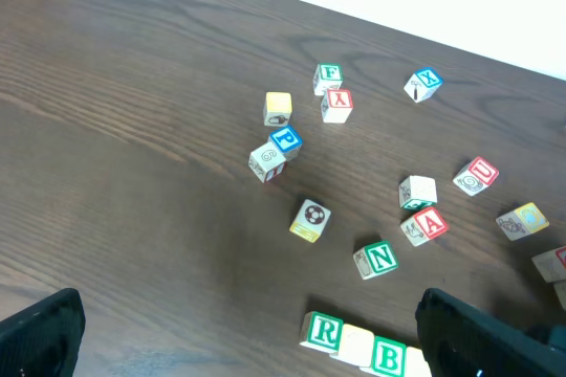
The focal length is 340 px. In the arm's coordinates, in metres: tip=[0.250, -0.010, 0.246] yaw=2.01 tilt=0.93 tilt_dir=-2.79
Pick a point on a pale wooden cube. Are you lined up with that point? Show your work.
Pale wooden cube: pixel (474, 178)
Spot straight below the gripper: (215, 344)
Gap right in the picture ≈ 0.297 m
Gap up in the picture ≈ 0.181 m
Picture right, in the arm's axes = (cos(yaw), sin(yaw)) = (cos(2.01), sin(2.01)) = (-0.425, 0.905)
Picture up, in the arm's axes = (-sin(yaw), cos(yaw)) = (-0.905, -0.425)
Move = gap right × picture right + gap up × picture up = 0.297 × (-0.425, 0.905) + 0.181 × (-0.905, -0.425) = (-0.290, 0.192) m
Target = tip + move = (0.250, -0.010) + (-0.290, 0.192) = (-0.040, 0.182) m
Distance to move = √((-0.290)² + 0.192²) = 0.348 m
Lined up (within 0.02 m)? 0.348 ≥ 0.02, so no
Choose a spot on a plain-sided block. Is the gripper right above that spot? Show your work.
Plain-sided block: pixel (416, 187)
Spot straight below the gripper: (215, 344)
Gap right in the picture ≈ 0.217 m
Gap up in the picture ≈ 0.162 m
Picture right, in the arm's axes = (cos(yaw), sin(yaw)) = (cos(2.01), sin(2.01)) = (-0.425, 0.905)
Picture up, in the arm's axes = (-sin(yaw), cos(yaw)) = (-0.905, -0.425)
Move = gap right × picture right + gap up × picture up = 0.217 × (-0.425, 0.905) + 0.162 × (-0.905, -0.425) = (-0.239, 0.128) m
Target = tip + move = (0.250, -0.010) + (-0.239, 0.128) = (0.011, 0.118) m
Distance to move = √((-0.239)² + 0.128²) = 0.271 m
Lined up (within 0.02 m)? 0.271 ≥ 0.02, so no
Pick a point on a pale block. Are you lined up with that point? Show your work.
Pale block: pixel (267, 161)
Spot straight below the gripper: (215, 344)
Gap right in the picture ≈ 0.048 m
Gap up in the picture ≈ 0.185 m
Picture right, in the arm's axes = (cos(yaw), sin(yaw)) = (cos(2.01), sin(2.01)) = (-0.425, 0.905)
Picture up, in the arm's axes = (-sin(yaw), cos(yaw)) = (-0.905, -0.425)
Move = gap right × picture right + gap up × picture up = 0.048 × (-0.425, 0.905) + 0.185 × (-0.905, -0.425) = (-0.188, -0.035) m
Target = tip + move = (0.250, -0.010) + (-0.188, -0.035) = (0.062, -0.045) m
Distance to move = √((-0.188)² + (-0.035)²) = 0.191 m
Lined up (within 0.02 m)? 0.191 ≥ 0.02, so no
